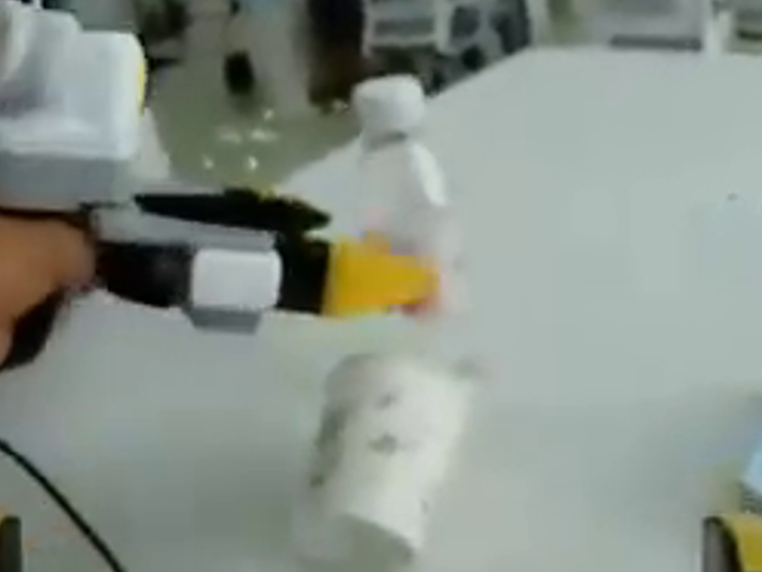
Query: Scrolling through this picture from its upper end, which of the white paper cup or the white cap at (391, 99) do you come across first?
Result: the white cap
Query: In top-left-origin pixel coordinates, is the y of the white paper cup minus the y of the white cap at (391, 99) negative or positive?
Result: positive
